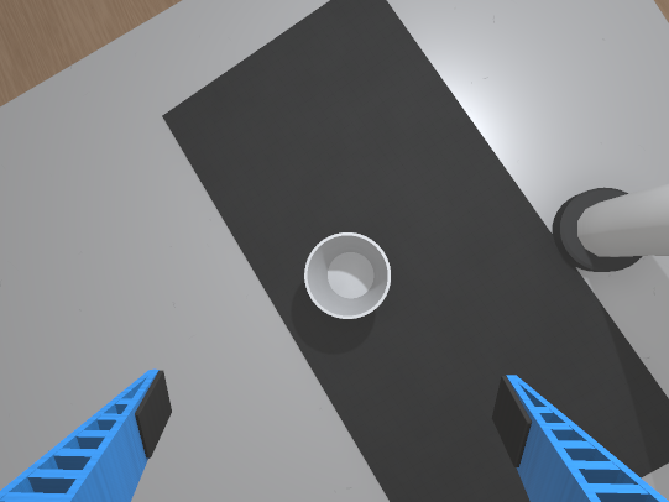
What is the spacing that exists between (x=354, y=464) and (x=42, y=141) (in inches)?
22.78

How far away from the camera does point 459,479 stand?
45.8 centimetres

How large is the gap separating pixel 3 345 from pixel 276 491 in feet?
1.332

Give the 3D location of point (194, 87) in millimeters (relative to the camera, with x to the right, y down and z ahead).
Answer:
(-182, -212, 515)

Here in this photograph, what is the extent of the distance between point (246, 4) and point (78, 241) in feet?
1.243

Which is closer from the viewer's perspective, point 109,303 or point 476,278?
point 476,278

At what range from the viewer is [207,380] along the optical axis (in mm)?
492

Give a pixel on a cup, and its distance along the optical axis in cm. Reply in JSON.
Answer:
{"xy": [348, 275], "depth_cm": 47.7}

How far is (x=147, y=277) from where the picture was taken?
1.659ft

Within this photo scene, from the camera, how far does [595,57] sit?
474 millimetres

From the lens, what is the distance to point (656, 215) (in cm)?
31.8

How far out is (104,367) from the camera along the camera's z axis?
504 mm

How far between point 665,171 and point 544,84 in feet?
0.526

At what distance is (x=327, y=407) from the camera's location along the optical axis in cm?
47.7

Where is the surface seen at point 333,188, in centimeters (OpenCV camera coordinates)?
(-0.2, -7.5, 48.9)

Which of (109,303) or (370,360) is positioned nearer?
(370,360)

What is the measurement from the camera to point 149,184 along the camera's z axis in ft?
1.682
